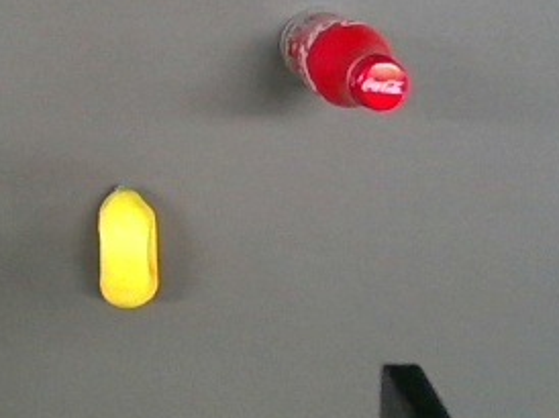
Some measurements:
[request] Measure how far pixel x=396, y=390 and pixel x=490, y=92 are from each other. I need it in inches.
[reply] About 20.6 in.
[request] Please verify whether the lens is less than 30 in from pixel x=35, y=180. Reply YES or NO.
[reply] YES.
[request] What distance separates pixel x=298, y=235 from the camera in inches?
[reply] About 25.4 in.
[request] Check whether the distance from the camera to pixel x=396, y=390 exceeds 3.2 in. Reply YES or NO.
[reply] YES.
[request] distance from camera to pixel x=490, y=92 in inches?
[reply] About 24.8 in.
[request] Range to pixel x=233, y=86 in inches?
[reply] About 23.6 in.
